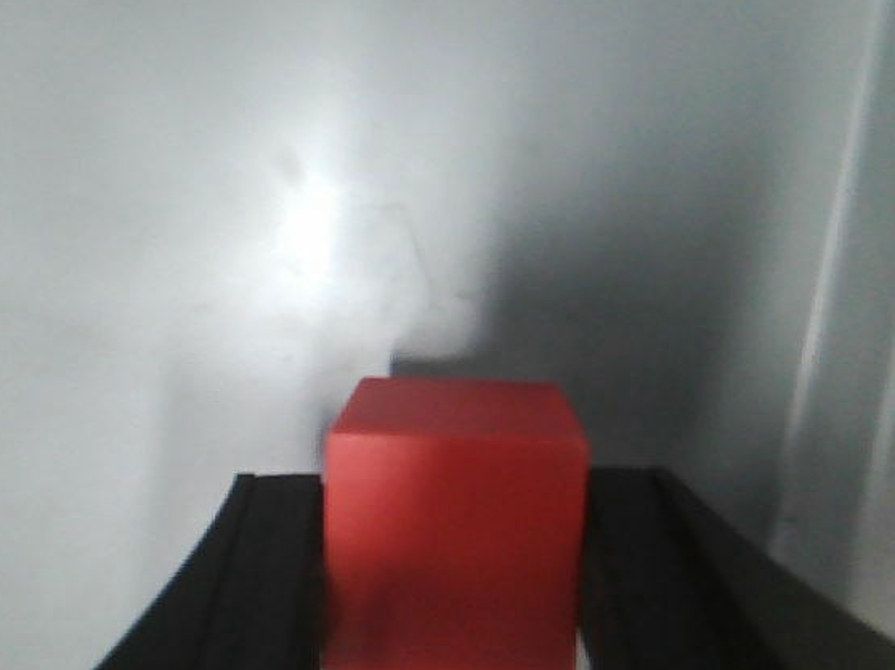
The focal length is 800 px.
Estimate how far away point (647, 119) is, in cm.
14.4
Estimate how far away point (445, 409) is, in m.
0.115
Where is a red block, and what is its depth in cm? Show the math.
Pixel: (456, 478)
Edges: (324, 523), (580, 533)
Size in pixels = √((580 - 324)² + (533 - 523)²) = 256 px
Actual size ≈ 3.3 cm
Depth = focal length × actual size / size in pixels = 800 × 3.3 / 256 = 10.3 cm
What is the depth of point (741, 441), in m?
0.151
